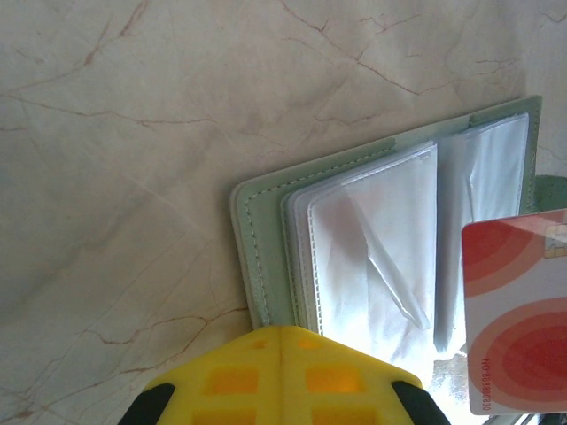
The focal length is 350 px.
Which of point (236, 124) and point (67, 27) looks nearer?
point (67, 27)

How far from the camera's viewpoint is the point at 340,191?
9.2 cm

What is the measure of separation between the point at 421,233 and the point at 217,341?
0.253 feet

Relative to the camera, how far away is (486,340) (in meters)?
0.117

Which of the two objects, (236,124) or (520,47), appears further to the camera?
(520,47)

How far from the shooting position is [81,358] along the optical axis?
0.241 feet

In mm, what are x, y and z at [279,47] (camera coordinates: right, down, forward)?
(0, -40, 84)

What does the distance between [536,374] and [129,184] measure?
14.3cm

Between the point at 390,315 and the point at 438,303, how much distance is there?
0.037 meters

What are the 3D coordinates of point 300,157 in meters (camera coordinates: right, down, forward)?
(0.006, -0.015, 0.094)

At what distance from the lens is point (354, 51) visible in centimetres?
9.7

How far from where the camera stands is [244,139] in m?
0.084

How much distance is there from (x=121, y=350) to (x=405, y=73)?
0.367 ft

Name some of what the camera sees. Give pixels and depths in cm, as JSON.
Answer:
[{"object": "credit card", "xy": [518, 310], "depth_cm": 11.2}]

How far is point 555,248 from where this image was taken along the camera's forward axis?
4.03 inches

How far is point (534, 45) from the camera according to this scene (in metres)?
0.153

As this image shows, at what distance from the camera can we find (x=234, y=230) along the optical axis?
87 mm
